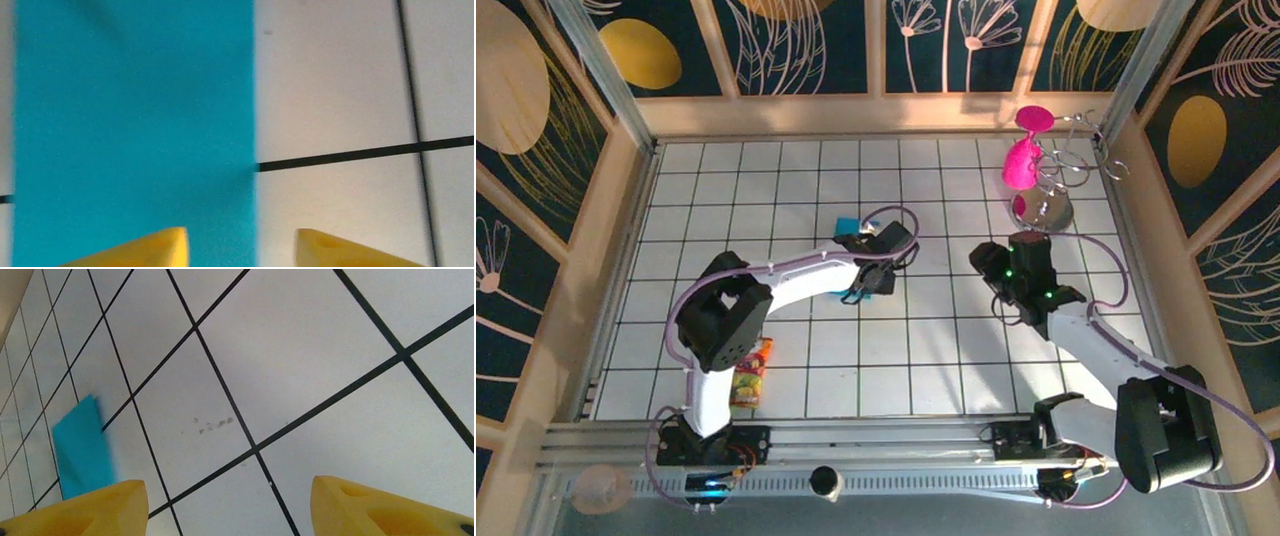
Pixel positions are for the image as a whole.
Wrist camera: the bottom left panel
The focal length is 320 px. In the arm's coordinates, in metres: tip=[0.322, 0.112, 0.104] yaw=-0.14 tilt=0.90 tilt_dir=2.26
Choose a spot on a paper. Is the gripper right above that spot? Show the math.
Paper: pixel (84, 443)
Spot straight below the gripper: (351, 455)
Gap right in the image ~ -0.284 m
Gap up in the image ~ -0.010 m, ignoring height (the point only appears above the landing spot because of the viewpoint)
Image right, in the arm's axes = (cos(yaw), sin(yaw)) = (cos(-0.14), sin(-0.14)) = (0.990, -0.140)
Image up, in the arm's axes = (-sin(yaw), cos(yaw)) = (0.140, 0.990)
Move = gap right * image right + gap up * image up = -0.284 * (0.990, -0.140) + (-0.010) * (0.140, 0.990) = (-0.283, 0.030) m
New position = tip + move = (0.322, 0.112) + (-0.283, 0.030) = (0.039, 0.142) m
Distance to move = sqrt((-0.283)**2 + 0.030**2) = 0.285 m
Lined up (within 0.02 m)? 0.285 >= 0.02, so no
